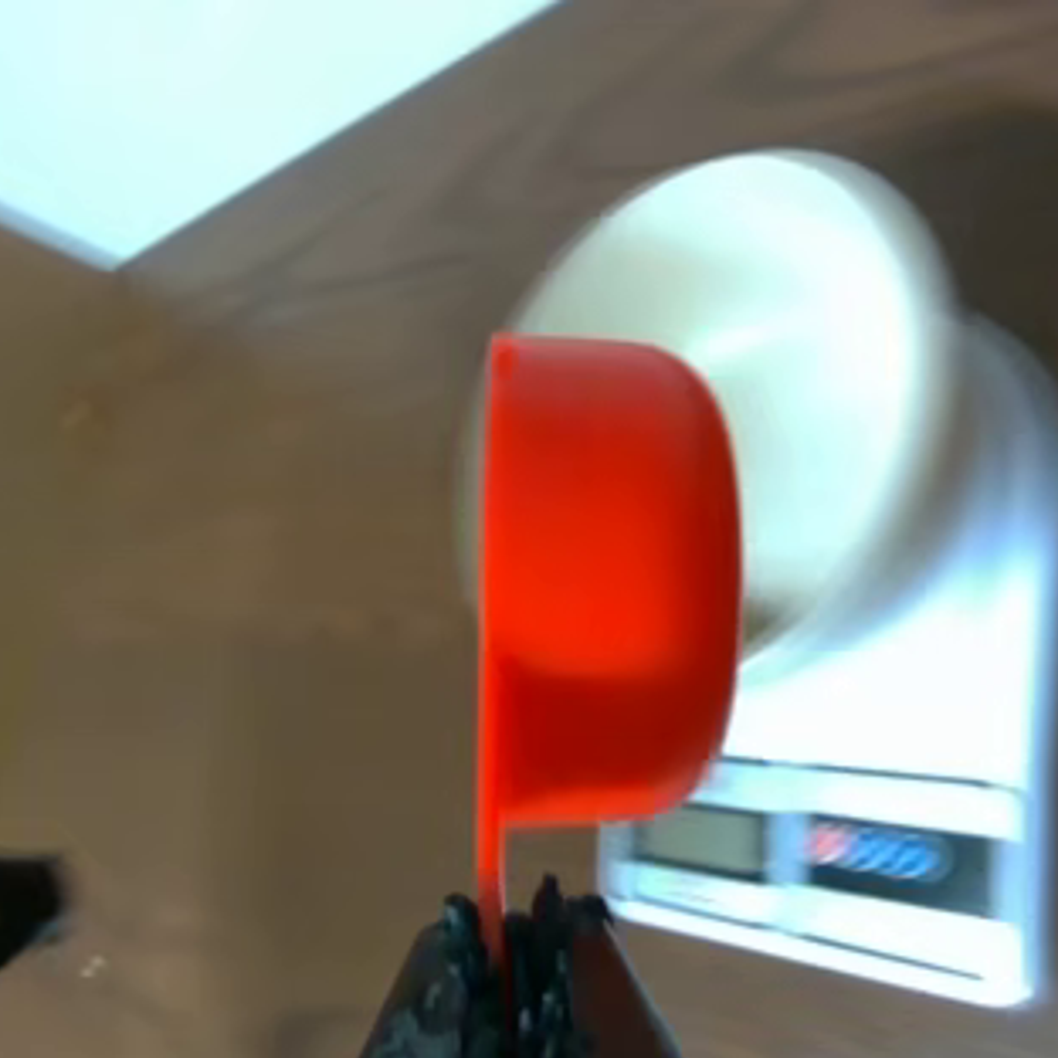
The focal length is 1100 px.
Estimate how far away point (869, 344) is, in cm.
34.3
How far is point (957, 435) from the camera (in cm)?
29.1
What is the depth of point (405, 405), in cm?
61.4
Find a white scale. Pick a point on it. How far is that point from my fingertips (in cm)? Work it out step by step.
Where the fingertips would meet: at (478, 1008), depth ~ 9.5 cm
White scale: at (849, 859), depth ~ 34.1 cm
Forward = object depth - fingertip depth = 34.1 - 9.5 = 24.6 cm
Right of the fingertips ~ 11.4 cm
Down from the fingertips ~ 4.4 cm
Straight-line distance = sqrt(forward**2 + right**2 + down**2) = sqrt(24.6**2 + 11.4**2 + 4.4**2) = 27.5 cm
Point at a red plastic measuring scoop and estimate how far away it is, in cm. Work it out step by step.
Position in the image: (608, 554)
Edges: (606, 820), (611, 345)
Size in pixels = sqrt((611 - 606)**2 + (820 - 345)**2) = 475 px
Real size ~ 4.4 cm
Depth = focal length * real size / size in pixels = 1100 * 4.4 / 475 = 10.2 cm
